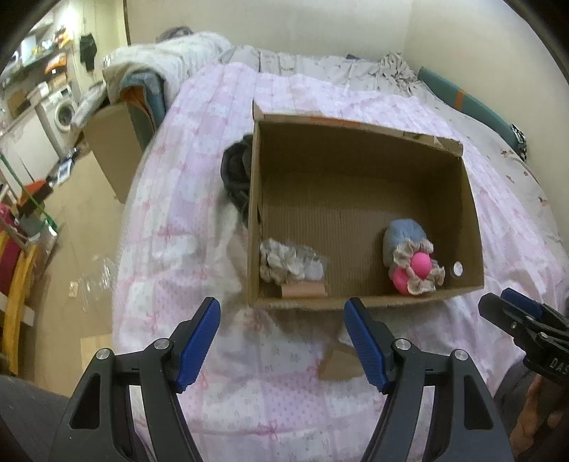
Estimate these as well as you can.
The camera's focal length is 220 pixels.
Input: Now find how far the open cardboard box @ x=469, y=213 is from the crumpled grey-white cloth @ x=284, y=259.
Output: 25.7 cm
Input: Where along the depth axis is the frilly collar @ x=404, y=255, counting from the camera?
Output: 21.6 cm
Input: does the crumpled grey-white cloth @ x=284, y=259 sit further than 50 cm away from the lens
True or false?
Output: false
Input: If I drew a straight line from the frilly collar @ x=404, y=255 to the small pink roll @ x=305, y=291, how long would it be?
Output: 11.9 cm
